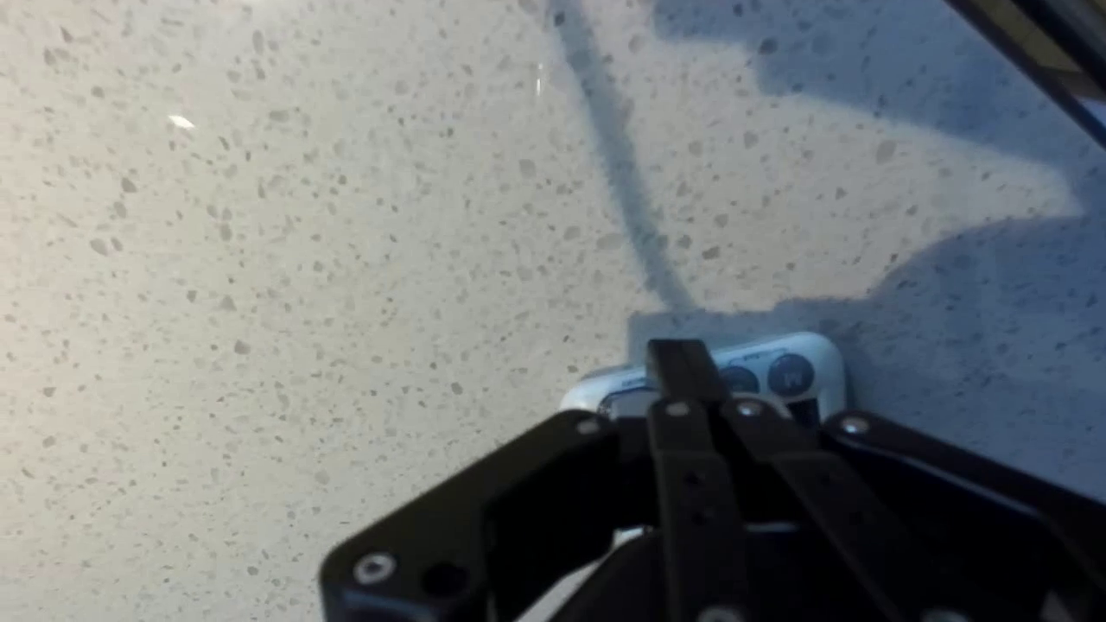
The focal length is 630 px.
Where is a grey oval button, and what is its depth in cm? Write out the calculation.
Location: (792, 370)
Endpoints: (767, 375), (813, 375)
Span in the image = 813 − 767 = 46 px
Actual span ≈ 1.3 cm
Depth = focal length × actual span / span in the image = 630 × 1.3 / 46 = 17.8 cm
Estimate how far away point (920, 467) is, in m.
0.107
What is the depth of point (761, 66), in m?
0.152
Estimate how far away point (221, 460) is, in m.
0.204
